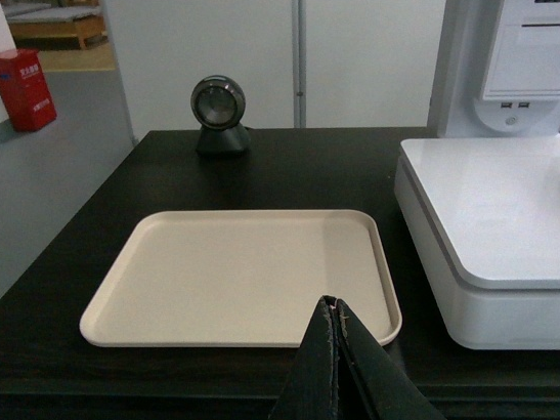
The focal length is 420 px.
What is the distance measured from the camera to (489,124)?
590 millimetres

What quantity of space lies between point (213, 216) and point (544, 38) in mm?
479

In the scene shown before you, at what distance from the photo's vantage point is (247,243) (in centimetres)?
50.8

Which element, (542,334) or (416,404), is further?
(542,334)

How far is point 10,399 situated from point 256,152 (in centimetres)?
50.4

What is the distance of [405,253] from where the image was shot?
0.47m

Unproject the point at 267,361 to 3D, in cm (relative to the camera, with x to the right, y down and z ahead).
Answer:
(-1.1, 13.3, 36.1)

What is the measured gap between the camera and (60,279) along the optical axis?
468 mm

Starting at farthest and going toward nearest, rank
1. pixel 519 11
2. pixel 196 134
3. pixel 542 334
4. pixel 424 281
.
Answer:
pixel 196 134 → pixel 519 11 → pixel 424 281 → pixel 542 334

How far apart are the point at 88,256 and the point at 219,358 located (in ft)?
0.77

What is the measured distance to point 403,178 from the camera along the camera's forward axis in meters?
0.51

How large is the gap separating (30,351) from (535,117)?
0.69 m

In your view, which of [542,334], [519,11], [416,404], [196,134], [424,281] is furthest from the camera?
[196,134]

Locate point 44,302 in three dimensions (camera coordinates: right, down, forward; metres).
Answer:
(-0.246, 0.097, 0.436)

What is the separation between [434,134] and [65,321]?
22.12 inches

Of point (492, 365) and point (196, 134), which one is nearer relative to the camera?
point (492, 365)

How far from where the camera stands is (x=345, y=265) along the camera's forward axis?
18.15 inches

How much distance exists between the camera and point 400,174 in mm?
529

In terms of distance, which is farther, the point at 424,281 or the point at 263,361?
the point at 424,281

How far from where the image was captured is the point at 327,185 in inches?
24.65

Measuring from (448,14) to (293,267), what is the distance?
1.380 feet

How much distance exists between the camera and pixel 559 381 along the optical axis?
326 millimetres

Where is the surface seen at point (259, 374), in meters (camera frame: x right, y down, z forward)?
(-0.017, 0.140, 0.351)
